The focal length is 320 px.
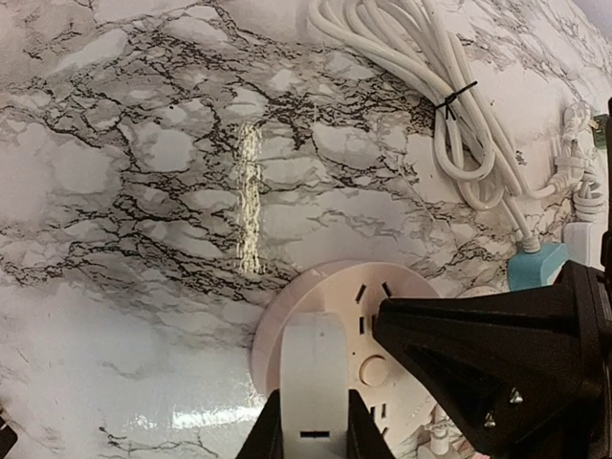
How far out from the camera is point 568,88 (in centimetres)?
26.2

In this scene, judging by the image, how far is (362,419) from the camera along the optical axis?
0.072m

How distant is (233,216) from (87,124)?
87mm

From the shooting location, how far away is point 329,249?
16.3 cm

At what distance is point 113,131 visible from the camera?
0.418 feet

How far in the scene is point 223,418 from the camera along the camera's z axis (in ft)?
0.471

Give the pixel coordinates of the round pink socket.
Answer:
[407,293]

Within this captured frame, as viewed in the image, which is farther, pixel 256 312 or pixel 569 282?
pixel 256 312

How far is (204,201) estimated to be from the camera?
14.3 cm

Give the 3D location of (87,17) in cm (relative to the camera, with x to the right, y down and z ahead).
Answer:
(-12.2, -11.8, 11.8)

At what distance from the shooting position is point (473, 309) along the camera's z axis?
108 mm

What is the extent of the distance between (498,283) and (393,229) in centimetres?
10.3

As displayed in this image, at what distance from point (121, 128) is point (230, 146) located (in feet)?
0.180

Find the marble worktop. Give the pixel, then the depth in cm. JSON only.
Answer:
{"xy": [143, 191], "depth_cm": 13.3}

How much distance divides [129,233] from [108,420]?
3.83 inches

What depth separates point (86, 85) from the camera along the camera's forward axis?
121mm

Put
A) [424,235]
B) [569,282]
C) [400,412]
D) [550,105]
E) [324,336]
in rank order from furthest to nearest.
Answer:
[550,105], [424,235], [400,412], [569,282], [324,336]

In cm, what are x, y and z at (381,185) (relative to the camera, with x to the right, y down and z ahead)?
(3.8, -2.8, 17.3)
